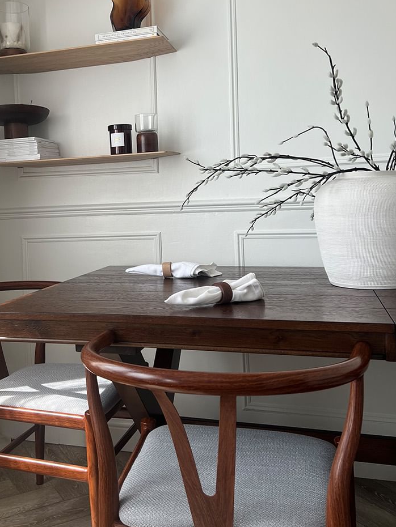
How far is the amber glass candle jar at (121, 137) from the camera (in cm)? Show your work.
Opposite edges: (120, 123), (120, 154)
Physical size ≈ 13.1 cm
Apparent size = 154 - 123 = 31 px
Focal length ≈ 550 px
Distance from the camera = focal length × physical size / apparent size = 550 × 13.1 / 31 = 232.4 cm
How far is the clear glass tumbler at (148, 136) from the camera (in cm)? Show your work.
Opposite edges: (145, 114), (147, 153)
Physical size ≈ 16.5 cm
Apparent size = √((147 - 145)² + (153 - 114)²) = 39 px
Distance from the camera = focal length × physical size / apparent size = 550 × 16.5 / 39 = 232.7 cm
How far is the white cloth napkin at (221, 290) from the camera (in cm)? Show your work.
Opposite edges: (164, 301), (261, 286)
Physical size ≈ 25.6 cm
Apparent size = √((261 - 164)² + (301 - 286)²) = 98 px
Distance from the camera = focal length × physical size / apparent size = 550 × 25.6 / 98 = 143.7 cm
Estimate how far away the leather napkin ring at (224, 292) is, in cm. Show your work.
Opposite edges: (221, 281), (227, 305)
Physical size ≈ 6.3 cm
Apparent size = √((227 - 221)² + (305 - 281)²) = 25 px
Distance from the camera = focal length × physical size / apparent size = 550 × 6.3 / 25 = 138.6 cm
